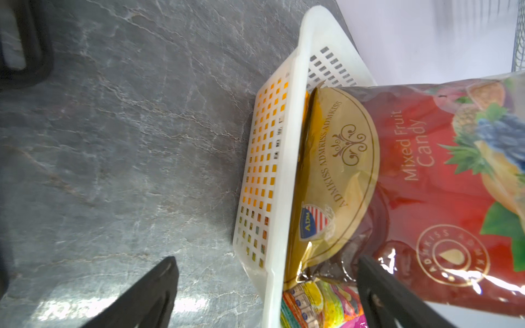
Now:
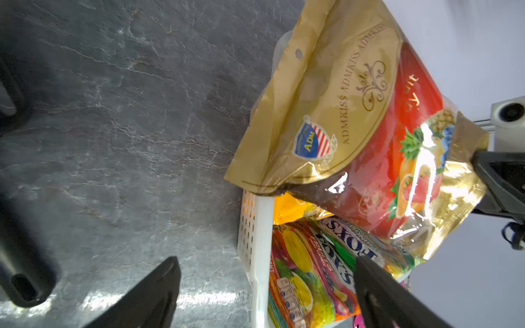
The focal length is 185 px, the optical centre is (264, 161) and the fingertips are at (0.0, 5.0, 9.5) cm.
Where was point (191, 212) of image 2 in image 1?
[184, 198]
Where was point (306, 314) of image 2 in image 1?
[318, 313]
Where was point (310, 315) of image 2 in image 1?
[322, 314]
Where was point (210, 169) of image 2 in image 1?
[209, 151]
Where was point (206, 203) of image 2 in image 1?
[201, 189]
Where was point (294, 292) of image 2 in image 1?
[304, 289]
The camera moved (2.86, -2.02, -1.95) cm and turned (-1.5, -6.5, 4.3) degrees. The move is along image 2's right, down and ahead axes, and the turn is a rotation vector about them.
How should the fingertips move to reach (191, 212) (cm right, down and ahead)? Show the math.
Same point in image 1: (184, 198)
Lens distortion: small
Without the rotation = (184, 198) rotated by (1.5, 6.5, -4.3) degrees = (211, 196)
Parallax in x = 211 - 191 = 20 px
Pixels from centre = 211 - 264 = -53 px
Depth = (focal length * move right - pixels from centre * move ahead) / parallax = (185 * 2.86 - (-53) * (-1.95)) / 20 = (529.1 - 103.35) / 20 = 425.75 / 20 = 21.3 cm
Right of the camera ≈ -8.5 cm
Down from the camera ≈ 5.5 cm
From the fingertips = (right, down, depth) - fingertips = (-8.5, 5.5, 21.3) - (0.0, 5.0, 9.5) = (-8.5, 0.5, 11.8) cm
Would the fingertips close on that exact spot? no
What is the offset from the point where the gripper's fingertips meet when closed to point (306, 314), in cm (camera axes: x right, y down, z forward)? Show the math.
Same point in image 1: (318, 313)
Lens distortion: small
Without the rotation = (318, 313) rotated by (1.5, 6.5, -4.3) degrees = (352, 306)
Parallax in x = 352 - 306 = 46 px
Pixels from centre = 352 - 264 = 88 px
Depth = (focal length * move right - pixels from centre * move ahead) / parallax = (185 * 2.86 - 88 * (-1.95)) / 46 = (529.1 - (-171.6)) / 46 = 700.7 / 46 = 15.2 cm
Right of the camera ≈ 3.5 cm
Down from the camera ≈ 11.8 cm
From the fingertips = (right, down, depth) - fingertips = (3.5, 11.8, 15.2) - (0.0, 5.0, 9.5) = (3.5, 6.8, 5.7) cm
Would the fingertips close on that exact spot? no
